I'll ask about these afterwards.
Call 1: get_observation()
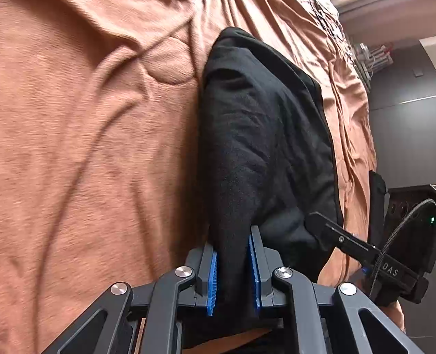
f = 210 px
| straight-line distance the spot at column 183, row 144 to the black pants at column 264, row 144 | 0.059 m |
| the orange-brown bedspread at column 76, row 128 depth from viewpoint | 0.099 m |
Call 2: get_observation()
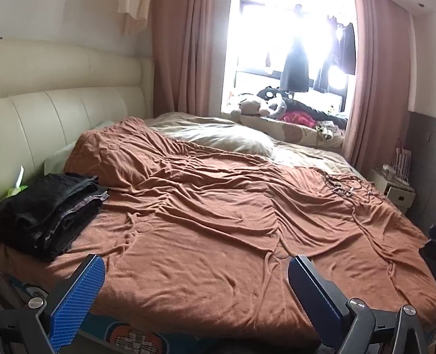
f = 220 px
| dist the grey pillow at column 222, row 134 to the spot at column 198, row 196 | 0.690 m |
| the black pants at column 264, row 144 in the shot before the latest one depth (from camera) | 0.129 m |
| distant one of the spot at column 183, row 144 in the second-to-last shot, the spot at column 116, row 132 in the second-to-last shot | The spot at column 183, row 144 in the second-to-last shot |
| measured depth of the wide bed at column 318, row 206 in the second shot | 0.833 m |
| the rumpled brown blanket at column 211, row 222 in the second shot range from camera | 0.634 m |
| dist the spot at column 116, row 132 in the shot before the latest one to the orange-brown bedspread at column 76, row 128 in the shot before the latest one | 0.027 m |
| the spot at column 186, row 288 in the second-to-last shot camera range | 0.074 m |
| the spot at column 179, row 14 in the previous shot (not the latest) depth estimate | 0.160 m |
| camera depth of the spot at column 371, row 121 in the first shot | 1.343 m |
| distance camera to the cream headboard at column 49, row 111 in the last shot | 0.723 m |
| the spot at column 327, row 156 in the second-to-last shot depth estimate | 0.185 m |
